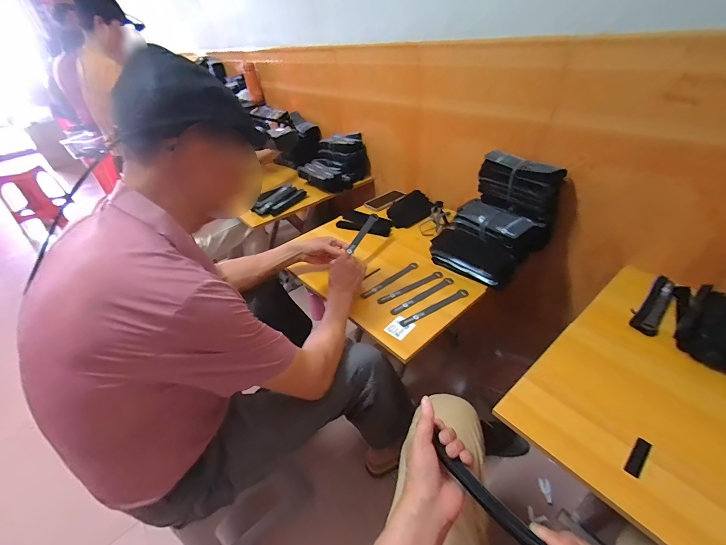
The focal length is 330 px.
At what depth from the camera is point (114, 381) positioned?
432 millimetres

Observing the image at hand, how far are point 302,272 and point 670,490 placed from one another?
828 millimetres

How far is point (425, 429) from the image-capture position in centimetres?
42.6

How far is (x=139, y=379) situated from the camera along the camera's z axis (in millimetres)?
448

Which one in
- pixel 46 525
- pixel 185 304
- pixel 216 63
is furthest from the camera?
pixel 216 63

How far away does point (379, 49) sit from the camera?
1.248 m

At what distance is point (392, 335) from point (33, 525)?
4.234 ft

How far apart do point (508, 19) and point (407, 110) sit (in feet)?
1.416

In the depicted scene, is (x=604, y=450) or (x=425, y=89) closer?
(x=604, y=450)

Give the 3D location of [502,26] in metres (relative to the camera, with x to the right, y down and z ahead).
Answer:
(0.414, -0.730, 0.971)

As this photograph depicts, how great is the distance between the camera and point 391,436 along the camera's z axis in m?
0.762

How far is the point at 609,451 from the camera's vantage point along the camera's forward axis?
0.511 metres

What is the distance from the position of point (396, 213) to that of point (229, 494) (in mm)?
919

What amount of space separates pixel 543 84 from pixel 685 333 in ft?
2.321

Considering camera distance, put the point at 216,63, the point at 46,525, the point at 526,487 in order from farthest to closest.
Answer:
the point at 216,63 > the point at 46,525 > the point at 526,487

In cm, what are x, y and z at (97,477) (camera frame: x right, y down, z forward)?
(-41.2, 31.9, 50.6)

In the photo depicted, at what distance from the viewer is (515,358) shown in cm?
125.9

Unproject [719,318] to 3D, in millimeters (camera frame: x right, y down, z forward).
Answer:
(694, 90, 638)

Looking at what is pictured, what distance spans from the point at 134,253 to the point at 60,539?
1234 mm

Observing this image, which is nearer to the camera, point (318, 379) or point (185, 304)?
point (185, 304)

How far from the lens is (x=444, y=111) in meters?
1.161

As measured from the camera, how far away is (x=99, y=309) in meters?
0.407

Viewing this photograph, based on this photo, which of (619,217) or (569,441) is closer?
(569,441)
